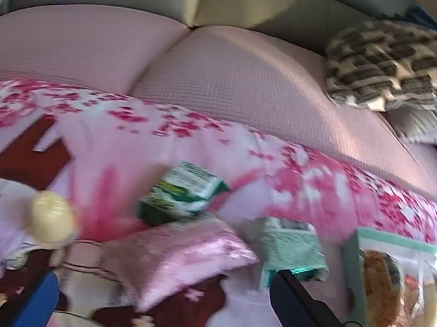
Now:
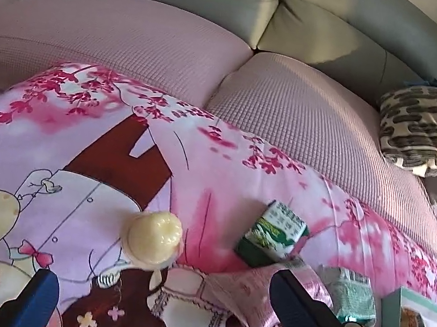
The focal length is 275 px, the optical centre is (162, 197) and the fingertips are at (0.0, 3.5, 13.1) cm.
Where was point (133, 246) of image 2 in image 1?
[32, 229]
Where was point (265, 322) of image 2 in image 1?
[156, 284]
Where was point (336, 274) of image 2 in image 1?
[260, 225]
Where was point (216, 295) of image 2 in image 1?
[109, 263]
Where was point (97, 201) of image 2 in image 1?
[5, 196]
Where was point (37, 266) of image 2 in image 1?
out of view
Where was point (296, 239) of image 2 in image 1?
[204, 195]
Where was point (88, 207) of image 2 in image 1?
out of view
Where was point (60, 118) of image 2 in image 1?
out of view
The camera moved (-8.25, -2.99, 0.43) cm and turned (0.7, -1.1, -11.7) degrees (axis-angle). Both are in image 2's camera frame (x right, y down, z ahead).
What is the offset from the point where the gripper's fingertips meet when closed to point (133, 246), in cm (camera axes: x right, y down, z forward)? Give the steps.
In image 1: (32, 229)
Lens distortion: too large to triangulate
Estimated depth ≈ 19.9 cm
Right of the camera = (x - centre x) · depth / focal length = (133 - 162) · 19.9 / 275 = -2.1 cm
Down from the camera = (y - centre y) · depth / focal length = (246 - 197) · 19.9 / 275 = 3.5 cm
Offset = (right, down, depth) - fingertips = (-2.1, 3.5, 19.9) - (0.0, 3.5, 13.1) = (-2.1, 0.0, 6.8) cm
Between the fingers? no
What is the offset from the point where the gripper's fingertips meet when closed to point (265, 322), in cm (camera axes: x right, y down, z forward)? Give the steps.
In image 1: (156, 284)
Lens distortion: too large to triangulate
Estimated depth ≈ 15.5 cm
Right of the camera ≈ 6.6 cm
Down from the camera ≈ 8.1 cm
Offset = (right, down, depth) - fingertips = (6.6, 8.1, 15.5) - (0.0, 3.5, 13.1) = (6.6, 4.6, 2.4) cm
Between the fingers? no
